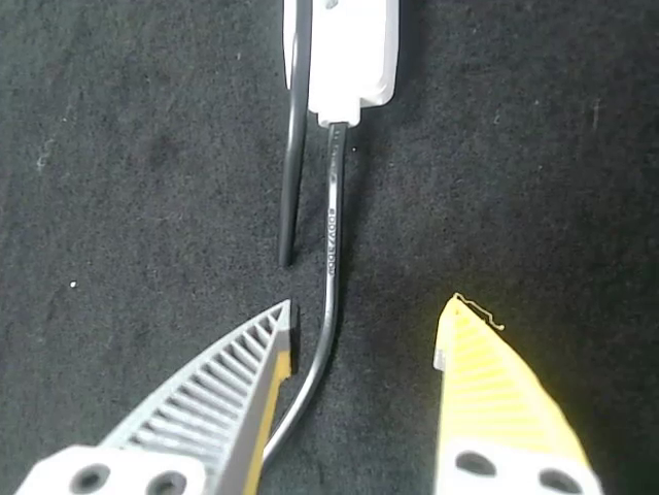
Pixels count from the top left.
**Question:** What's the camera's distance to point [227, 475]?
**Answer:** That's 75 mm.

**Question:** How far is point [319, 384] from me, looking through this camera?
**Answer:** Roughly 142 mm.

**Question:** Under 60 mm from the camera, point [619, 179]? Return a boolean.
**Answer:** False

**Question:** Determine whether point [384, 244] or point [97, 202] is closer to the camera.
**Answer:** It looks like point [384, 244] is nearer.

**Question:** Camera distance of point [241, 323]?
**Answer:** Point [241, 323] sits about 153 mm away.

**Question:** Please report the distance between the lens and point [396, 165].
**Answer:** 138 mm or so.

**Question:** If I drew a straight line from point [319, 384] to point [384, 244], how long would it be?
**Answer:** About 46 mm apart.

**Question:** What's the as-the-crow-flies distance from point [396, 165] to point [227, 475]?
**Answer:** roughly 95 mm

